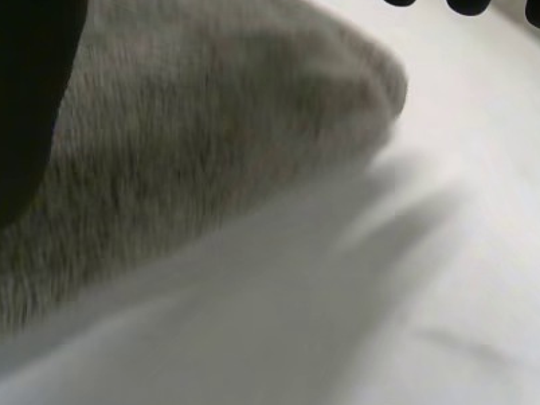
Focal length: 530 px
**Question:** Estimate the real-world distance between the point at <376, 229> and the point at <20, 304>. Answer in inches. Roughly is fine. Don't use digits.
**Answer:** five inches

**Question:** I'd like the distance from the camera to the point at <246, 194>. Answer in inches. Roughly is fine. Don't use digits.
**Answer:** eight inches

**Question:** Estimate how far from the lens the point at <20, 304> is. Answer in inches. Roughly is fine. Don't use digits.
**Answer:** five inches

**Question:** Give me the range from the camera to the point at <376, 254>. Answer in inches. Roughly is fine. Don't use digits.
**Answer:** eight inches

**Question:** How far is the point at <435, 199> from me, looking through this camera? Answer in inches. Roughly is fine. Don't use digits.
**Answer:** ten inches

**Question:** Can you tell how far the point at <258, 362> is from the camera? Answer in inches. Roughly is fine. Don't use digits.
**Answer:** six inches

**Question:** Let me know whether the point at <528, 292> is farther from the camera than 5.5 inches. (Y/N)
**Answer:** Y

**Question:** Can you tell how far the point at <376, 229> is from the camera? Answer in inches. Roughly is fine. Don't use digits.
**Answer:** eight inches

